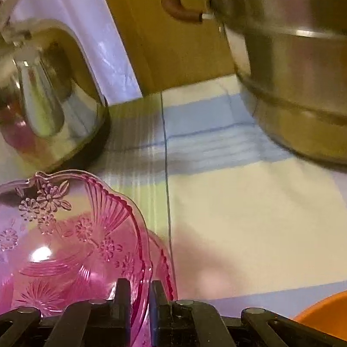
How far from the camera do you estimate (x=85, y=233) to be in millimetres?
207

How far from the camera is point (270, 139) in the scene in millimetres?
357

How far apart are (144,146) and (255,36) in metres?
0.204

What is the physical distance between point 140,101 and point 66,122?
17.3 centimetres

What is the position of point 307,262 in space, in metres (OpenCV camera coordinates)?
(0.110, 0.069, 0.240)

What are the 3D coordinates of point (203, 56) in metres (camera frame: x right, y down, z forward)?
(0.048, -0.177, 0.465)

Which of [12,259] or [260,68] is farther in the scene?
[260,68]

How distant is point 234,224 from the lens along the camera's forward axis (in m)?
0.287

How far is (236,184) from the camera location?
322 mm

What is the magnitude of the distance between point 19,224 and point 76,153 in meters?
0.169

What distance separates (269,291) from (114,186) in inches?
8.25

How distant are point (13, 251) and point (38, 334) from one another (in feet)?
0.515

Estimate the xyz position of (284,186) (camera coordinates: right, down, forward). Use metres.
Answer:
(0.109, 0.011, 0.304)

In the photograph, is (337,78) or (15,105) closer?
(337,78)

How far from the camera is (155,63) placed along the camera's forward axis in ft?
1.548

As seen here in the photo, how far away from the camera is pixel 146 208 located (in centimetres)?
32.9

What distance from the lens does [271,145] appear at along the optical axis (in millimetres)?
350

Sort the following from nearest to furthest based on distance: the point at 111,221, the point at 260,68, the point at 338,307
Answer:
the point at 338,307, the point at 111,221, the point at 260,68

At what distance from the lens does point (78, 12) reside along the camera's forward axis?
1.171m

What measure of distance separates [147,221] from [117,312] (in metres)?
0.225

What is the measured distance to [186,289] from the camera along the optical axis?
0.825 feet

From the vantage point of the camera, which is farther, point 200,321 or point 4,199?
point 4,199

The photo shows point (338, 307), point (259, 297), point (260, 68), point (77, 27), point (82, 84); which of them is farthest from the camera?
point (77, 27)
